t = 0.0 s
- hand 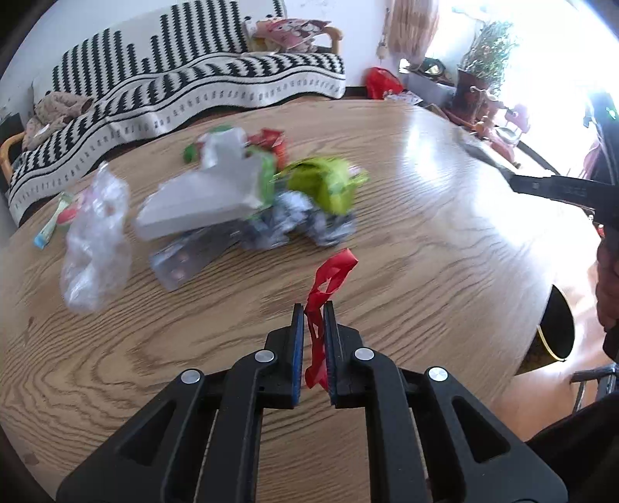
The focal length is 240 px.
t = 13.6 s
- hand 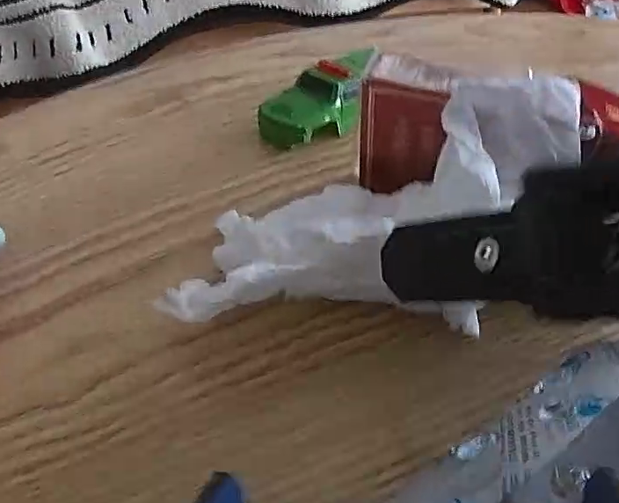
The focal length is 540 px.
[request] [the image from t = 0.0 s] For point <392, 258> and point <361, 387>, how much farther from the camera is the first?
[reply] 13.1cm.
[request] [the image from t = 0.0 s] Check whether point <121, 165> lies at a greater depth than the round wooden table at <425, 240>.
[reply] Yes.
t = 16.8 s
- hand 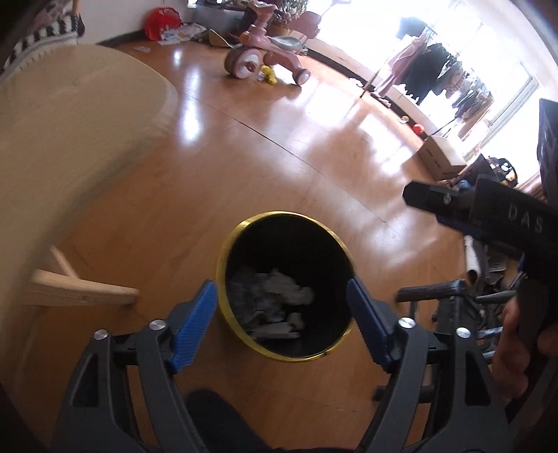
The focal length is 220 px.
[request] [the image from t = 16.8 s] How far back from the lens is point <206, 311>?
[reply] 9.6cm.
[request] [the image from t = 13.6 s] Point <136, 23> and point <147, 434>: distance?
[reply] 72.2cm.
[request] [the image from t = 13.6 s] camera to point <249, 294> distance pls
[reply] 16.0cm.
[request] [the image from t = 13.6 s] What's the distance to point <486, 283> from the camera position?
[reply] 10.2cm.
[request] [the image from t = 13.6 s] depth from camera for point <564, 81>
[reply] 14.1cm.
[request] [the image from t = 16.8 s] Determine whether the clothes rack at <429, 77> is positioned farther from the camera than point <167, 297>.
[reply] Yes.
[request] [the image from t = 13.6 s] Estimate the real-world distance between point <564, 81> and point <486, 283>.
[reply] 8.0cm.
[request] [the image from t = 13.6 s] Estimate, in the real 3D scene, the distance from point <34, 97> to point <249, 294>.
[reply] 69.6cm.
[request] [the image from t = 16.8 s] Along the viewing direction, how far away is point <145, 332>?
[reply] 6.5cm.
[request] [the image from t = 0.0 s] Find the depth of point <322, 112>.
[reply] 39.7cm.
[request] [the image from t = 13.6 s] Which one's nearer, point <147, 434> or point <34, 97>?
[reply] Point <147, 434>.
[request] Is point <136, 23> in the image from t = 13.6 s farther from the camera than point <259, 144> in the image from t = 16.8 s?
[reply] No.
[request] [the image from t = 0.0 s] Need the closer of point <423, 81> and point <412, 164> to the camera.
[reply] Point <412, 164>.
